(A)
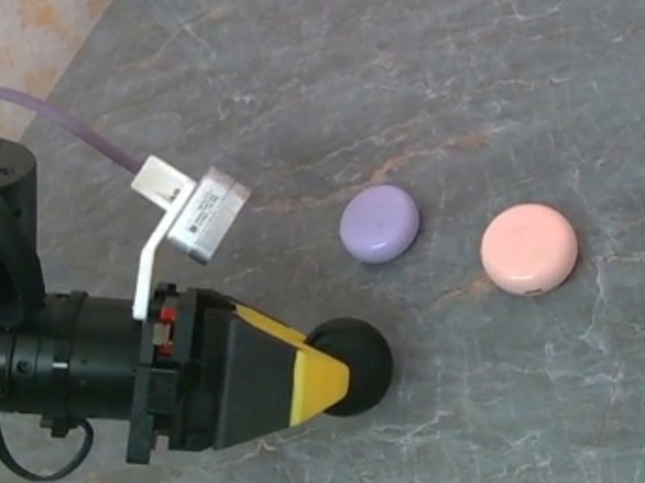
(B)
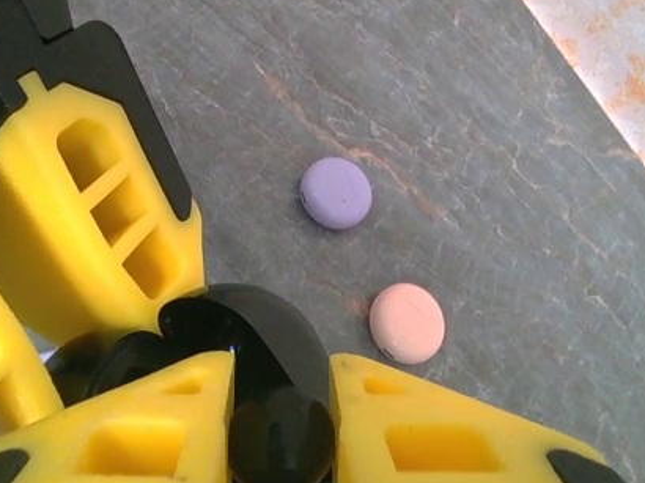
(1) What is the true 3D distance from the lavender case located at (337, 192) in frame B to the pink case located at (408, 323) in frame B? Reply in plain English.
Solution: My estimate is 0.093 m.
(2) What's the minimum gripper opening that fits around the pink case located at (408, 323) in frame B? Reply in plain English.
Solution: Close to 0.049 m.
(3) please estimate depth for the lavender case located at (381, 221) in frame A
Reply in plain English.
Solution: That's 0.431 m.
